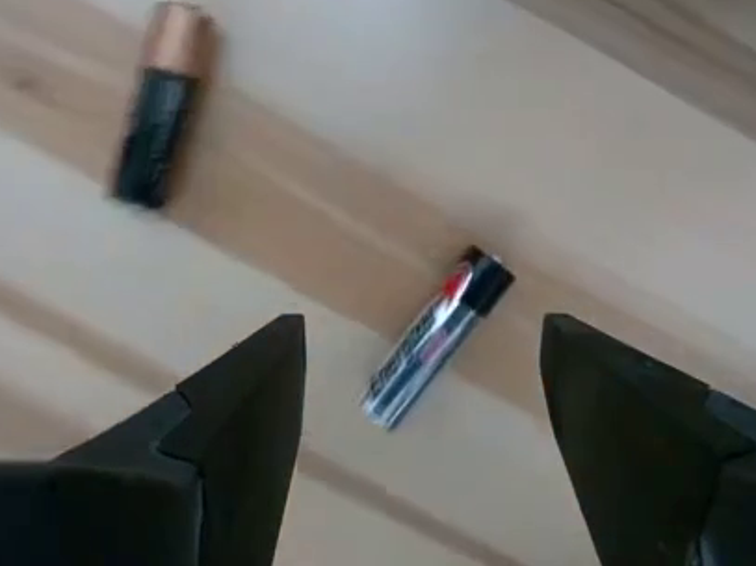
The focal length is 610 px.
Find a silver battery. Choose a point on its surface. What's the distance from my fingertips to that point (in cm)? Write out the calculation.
Where the fingertips would meet: pixel (425, 342), depth ≈ 10.9 cm
Silver battery: pixel (435, 342), depth ≈ 14.2 cm
Forward = object depth - fingertip depth = 14.2 - 10.9 = 3.3 cm
Right of the fingertips ≈ 0.6 cm
Down from the fingertips ≈ 0.6 cm
Total distance = sqrt(forward^2 + right^2 + down^2) = sqrt(3.3^2 + 0.6^2 + 0.6^2) = 3.4 cm
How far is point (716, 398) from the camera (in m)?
0.072
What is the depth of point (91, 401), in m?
0.160
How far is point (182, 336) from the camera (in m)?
0.158
